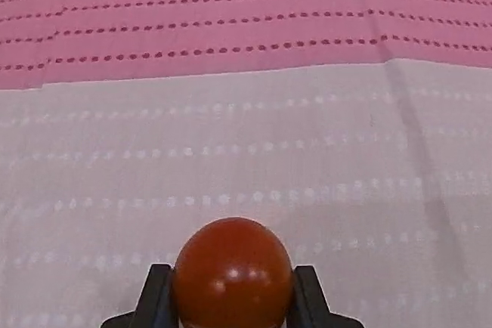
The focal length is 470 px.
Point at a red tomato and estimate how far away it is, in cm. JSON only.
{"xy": [232, 284], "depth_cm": 10.1}
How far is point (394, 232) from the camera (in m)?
0.132
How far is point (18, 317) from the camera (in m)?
0.119
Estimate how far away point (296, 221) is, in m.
0.136
